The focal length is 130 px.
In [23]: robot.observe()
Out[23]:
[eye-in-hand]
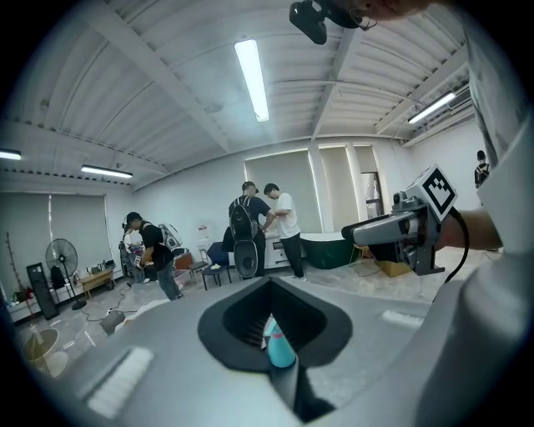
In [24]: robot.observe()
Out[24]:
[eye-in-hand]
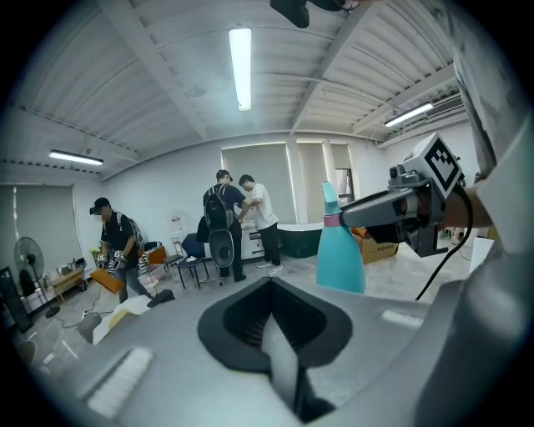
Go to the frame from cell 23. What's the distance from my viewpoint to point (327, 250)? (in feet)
about 7 feet
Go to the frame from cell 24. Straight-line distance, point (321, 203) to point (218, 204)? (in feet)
about 8 feet
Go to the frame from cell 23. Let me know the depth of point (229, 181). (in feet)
about 9 feet
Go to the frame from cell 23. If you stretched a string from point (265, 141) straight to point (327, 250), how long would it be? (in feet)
about 8 feet
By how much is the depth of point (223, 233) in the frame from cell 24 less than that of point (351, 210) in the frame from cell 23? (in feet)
4 feet
